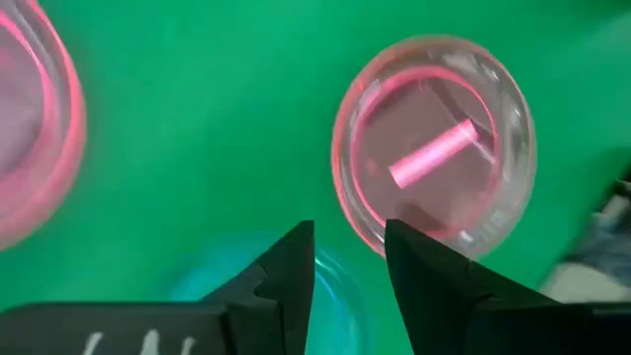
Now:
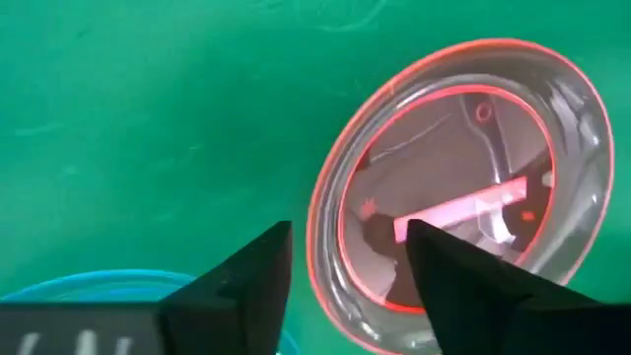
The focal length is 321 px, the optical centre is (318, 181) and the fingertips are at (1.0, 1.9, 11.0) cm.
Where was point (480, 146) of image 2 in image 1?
[437, 107]
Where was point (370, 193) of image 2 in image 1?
[370, 151]
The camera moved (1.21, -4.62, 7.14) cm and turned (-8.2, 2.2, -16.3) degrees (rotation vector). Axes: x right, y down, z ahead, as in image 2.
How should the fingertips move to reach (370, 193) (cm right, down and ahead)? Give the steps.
In image 1: (370, 151)
Lens distortion: small
Without the rotation = (370, 151) rotated by (8.2, -2.2, 16.3) degrees = (371, 119)
Shift in y = 119 - 193 = -74 px
Pixels from centre = 119 - 181 = -62 px
Depth = (focal length · move down - pixels from centre · move ahead) / shift = (321 · (-4.62) - (-62) · 7.14) / (-74) = (-1483.02 - (-442.68)) / (-74) = -1040.34 / (-74) = 14.1 cm
Right of the camera = (x - centre x) · depth / focal length = (370 - 318) · 14.1 / 321 = 2.3 cm
Down from the camera = (y - centre y) · depth / focal length = (193 - 181) · 14.1 / 321 = 0.5 cm
From the fingertips = (right, down, depth) - fingertips = (2.3, 0.5, 14.1) - (1.0, 1.9, 11.0) = (1.3, -1.4, 3.1) cm
Would closing now pinch that exact spot? no
